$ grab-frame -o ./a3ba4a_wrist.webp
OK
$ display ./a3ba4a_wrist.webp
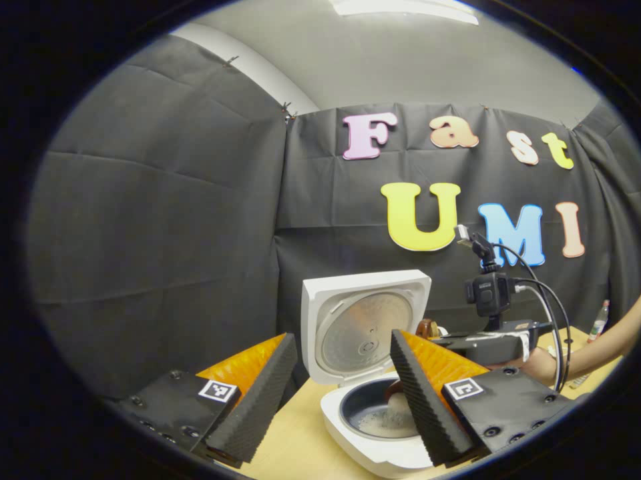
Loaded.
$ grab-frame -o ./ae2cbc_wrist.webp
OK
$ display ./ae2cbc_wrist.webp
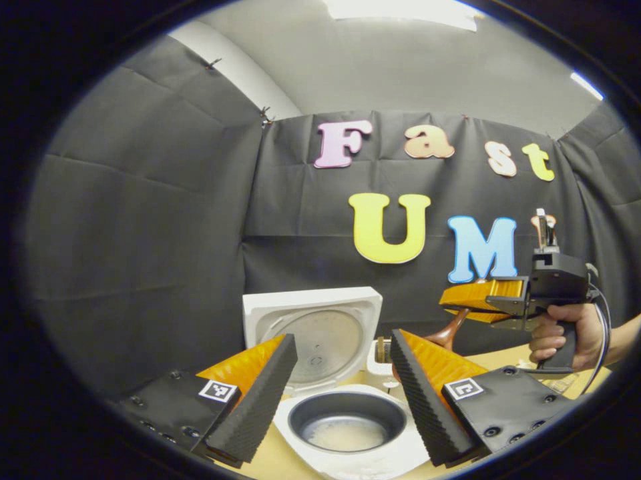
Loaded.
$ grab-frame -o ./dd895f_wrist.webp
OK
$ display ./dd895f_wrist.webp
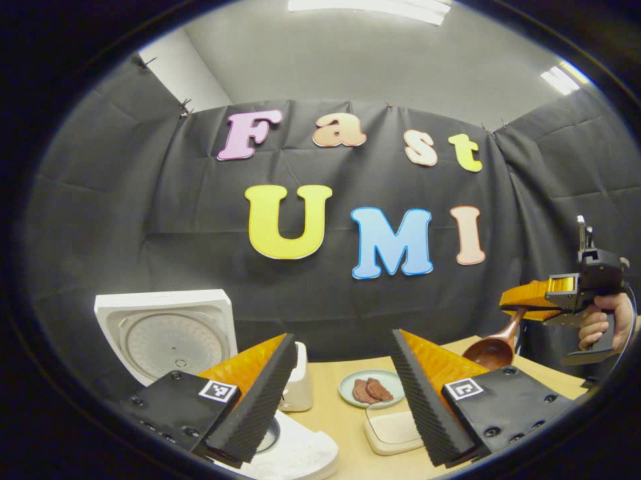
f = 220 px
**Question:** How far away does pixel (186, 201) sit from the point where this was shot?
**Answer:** 33.0 in

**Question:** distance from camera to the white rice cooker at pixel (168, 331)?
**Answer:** 10.2 in

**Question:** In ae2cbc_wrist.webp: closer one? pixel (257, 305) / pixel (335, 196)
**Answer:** Pixel (257, 305)

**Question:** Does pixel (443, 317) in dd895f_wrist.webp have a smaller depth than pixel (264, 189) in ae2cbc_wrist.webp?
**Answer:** Yep

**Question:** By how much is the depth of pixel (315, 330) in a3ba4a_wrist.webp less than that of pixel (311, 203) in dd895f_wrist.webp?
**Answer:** 23.5 in

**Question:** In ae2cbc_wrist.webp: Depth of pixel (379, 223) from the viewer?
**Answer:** 35.3 in

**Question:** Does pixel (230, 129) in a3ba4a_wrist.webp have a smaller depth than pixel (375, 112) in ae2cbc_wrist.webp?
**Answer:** Yep

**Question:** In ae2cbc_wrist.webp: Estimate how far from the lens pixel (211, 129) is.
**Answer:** 29.9 in

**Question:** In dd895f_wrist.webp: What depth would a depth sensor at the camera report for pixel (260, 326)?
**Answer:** 32.0 in

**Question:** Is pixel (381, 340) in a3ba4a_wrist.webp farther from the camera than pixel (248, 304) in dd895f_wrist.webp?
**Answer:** Nope

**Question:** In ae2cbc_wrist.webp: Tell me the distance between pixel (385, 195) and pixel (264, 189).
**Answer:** 24.1 in

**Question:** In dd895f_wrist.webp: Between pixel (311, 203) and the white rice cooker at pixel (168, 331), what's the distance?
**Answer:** 29.1 in

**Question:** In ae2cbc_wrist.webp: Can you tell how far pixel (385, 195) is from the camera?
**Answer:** 36.0 in

